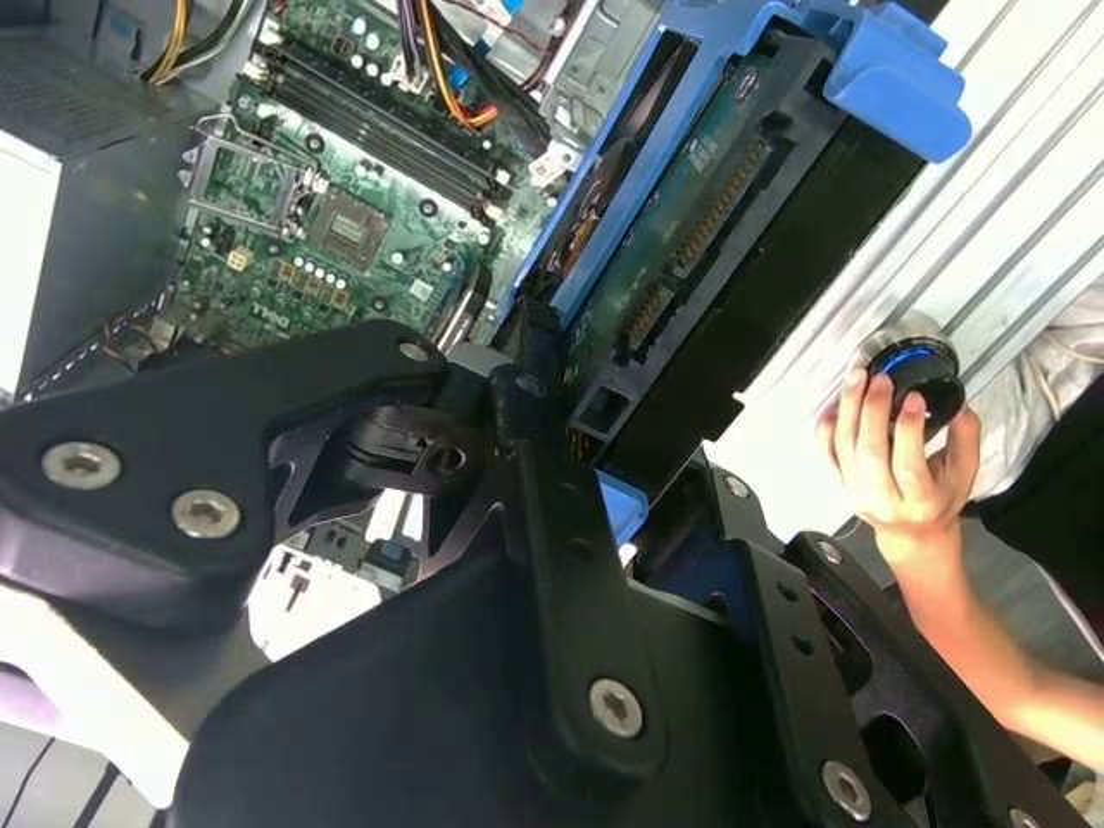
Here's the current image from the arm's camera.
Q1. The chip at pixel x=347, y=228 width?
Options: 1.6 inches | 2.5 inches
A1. 1.6 inches

